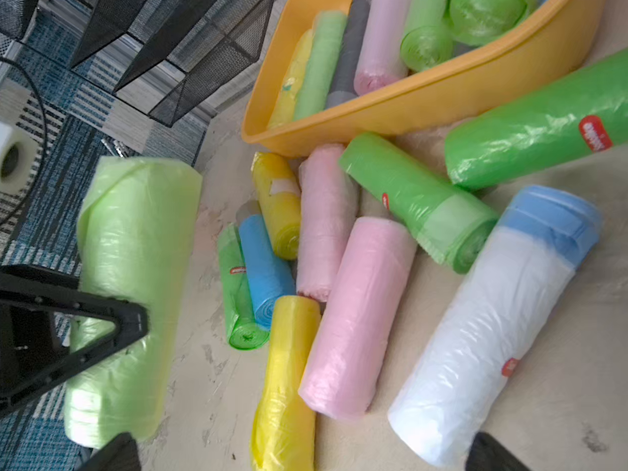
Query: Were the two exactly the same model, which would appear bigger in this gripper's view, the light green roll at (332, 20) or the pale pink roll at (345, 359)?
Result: the pale pink roll
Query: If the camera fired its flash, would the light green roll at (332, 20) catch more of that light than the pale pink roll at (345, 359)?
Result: no
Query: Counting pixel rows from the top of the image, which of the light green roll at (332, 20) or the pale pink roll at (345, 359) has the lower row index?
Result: the light green roll
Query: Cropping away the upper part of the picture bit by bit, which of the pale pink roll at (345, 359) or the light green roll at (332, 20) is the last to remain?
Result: the pale pink roll
